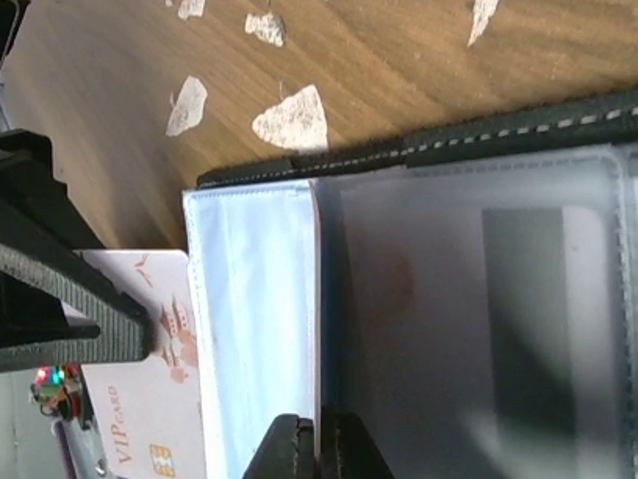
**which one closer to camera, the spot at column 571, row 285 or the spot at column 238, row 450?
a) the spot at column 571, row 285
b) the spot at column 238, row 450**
a) the spot at column 571, row 285

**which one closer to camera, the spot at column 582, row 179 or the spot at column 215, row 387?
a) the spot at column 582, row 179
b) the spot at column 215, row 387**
a) the spot at column 582, row 179

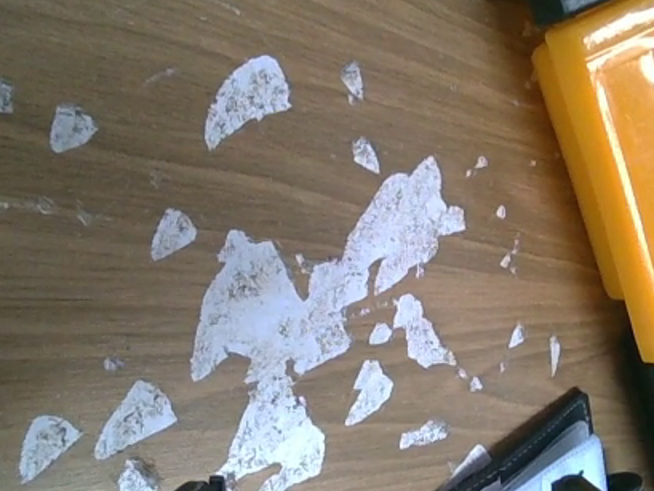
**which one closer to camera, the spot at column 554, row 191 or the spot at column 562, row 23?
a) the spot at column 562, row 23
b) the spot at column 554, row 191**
a) the spot at column 562, row 23

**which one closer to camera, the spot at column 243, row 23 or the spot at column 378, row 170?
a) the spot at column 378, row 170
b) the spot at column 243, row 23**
b) the spot at column 243, row 23

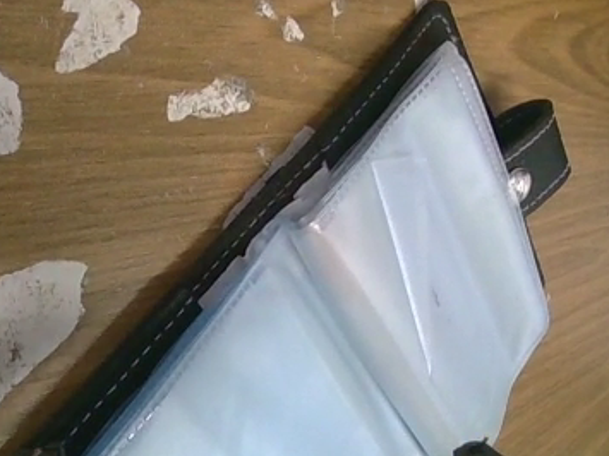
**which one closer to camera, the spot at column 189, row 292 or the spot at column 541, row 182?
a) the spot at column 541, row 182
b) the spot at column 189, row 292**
b) the spot at column 189, row 292

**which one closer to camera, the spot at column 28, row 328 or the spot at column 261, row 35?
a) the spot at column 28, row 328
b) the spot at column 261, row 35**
a) the spot at column 28, row 328

